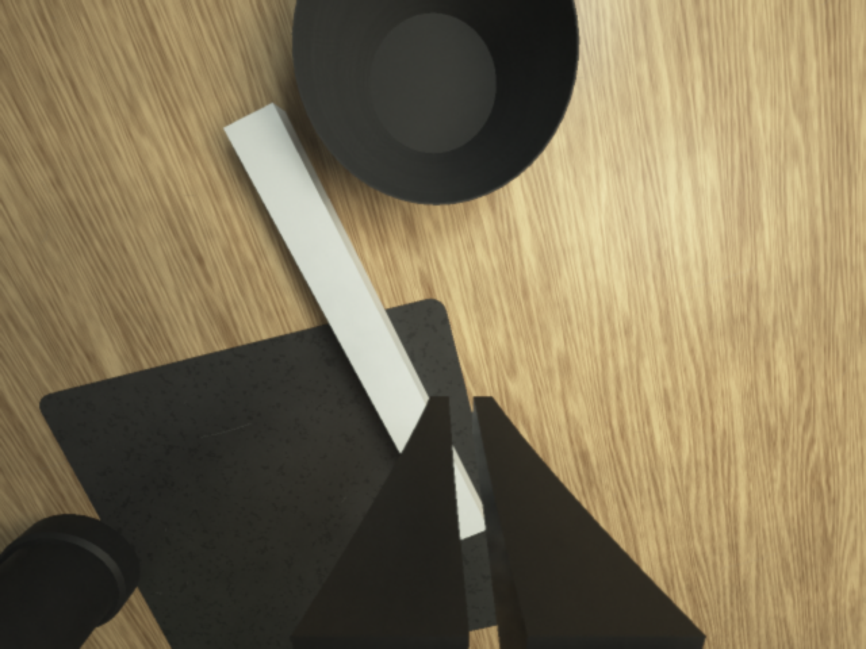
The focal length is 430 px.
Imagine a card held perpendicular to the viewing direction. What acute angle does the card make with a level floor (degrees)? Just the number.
16
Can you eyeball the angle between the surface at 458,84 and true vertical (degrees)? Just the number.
90
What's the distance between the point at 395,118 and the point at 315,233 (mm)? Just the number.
82
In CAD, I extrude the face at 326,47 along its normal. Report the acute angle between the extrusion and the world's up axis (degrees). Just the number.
61
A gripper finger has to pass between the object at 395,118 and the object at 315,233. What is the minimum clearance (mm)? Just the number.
29
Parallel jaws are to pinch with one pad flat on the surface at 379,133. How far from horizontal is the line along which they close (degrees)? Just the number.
34
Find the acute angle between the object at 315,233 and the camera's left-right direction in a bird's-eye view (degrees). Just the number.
66
